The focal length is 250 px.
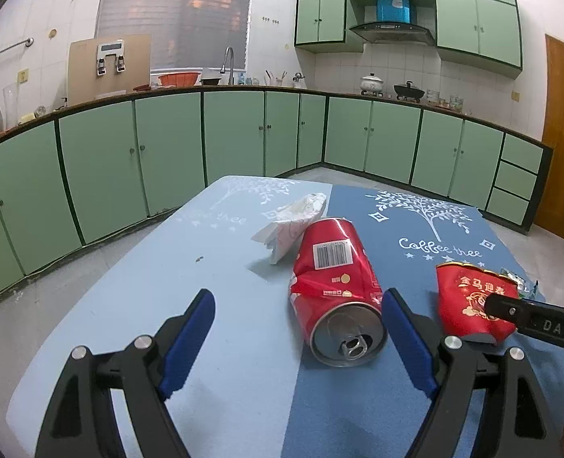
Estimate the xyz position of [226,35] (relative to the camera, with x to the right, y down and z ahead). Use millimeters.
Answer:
(-523, -1696, 1662)

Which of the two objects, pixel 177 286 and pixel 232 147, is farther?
pixel 232 147

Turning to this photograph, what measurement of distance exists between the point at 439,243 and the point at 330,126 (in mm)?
2268

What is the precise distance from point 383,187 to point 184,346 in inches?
86.69

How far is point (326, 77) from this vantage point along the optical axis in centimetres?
260.1

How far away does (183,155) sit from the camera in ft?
4.456

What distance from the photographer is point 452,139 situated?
5.096 feet

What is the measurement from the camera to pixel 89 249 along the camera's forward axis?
1.095 metres

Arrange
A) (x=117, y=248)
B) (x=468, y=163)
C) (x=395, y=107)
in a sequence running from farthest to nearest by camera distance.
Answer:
(x=395, y=107) → (x=468, y=163) → (x=117, y=248)

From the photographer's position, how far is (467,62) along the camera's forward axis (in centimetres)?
139.8

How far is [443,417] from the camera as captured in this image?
3.8 centimetres

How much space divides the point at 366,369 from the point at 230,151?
1.627 metres

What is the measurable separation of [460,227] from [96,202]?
4.809 feet

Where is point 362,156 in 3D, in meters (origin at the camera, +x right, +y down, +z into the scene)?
(0.750, -0.685, 2.198)

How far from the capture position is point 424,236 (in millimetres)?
313

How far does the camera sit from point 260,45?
1965 millimetres

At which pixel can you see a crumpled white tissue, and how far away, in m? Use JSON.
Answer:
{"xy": [293, 227], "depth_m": 0.238}

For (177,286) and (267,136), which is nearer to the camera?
(177,286)

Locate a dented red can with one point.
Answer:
[340,287]
